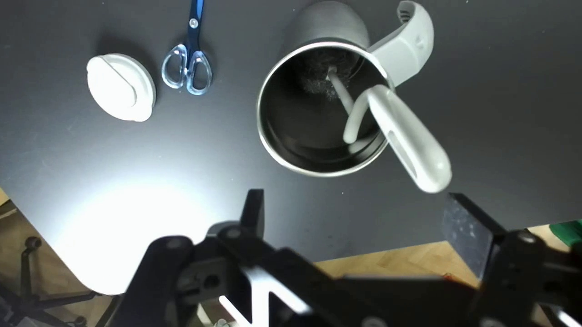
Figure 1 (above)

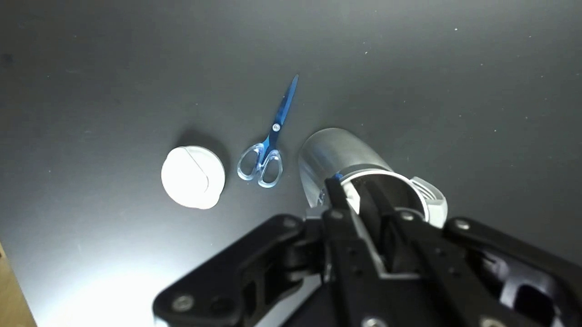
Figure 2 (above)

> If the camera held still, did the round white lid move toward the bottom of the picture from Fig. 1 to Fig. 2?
yes
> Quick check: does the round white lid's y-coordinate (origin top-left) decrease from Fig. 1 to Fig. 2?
no
